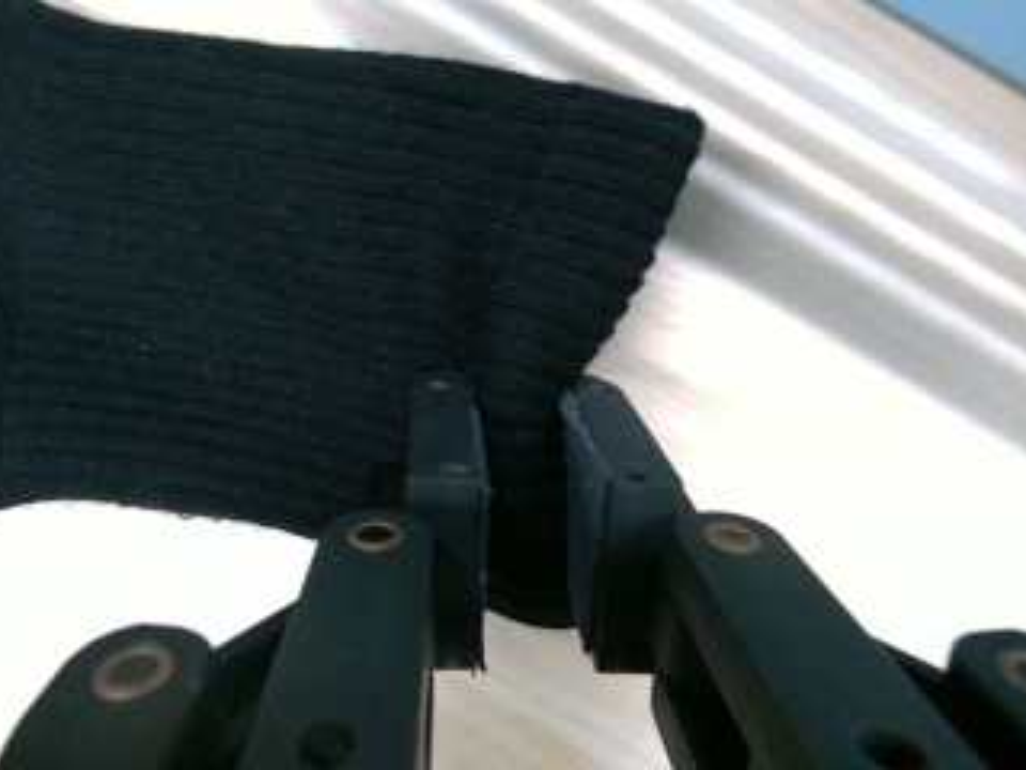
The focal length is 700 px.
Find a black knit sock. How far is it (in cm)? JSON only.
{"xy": [149, 245], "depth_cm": 10.0}
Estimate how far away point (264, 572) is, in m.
0.11
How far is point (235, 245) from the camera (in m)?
0.10
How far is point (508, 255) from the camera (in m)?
0.09
